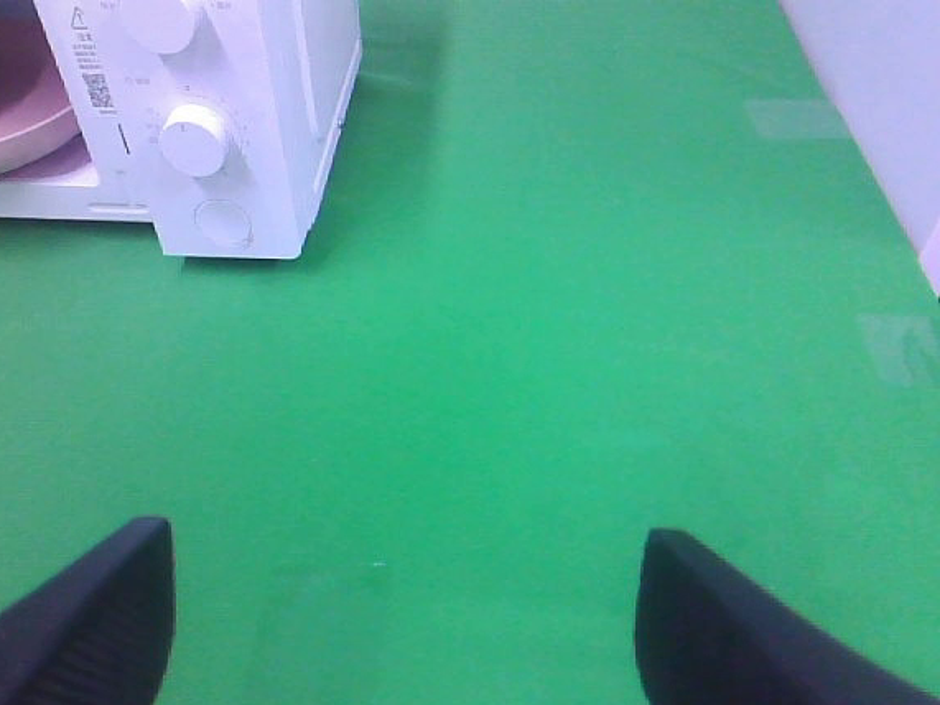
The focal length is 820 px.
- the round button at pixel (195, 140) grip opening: 4 centimeters.
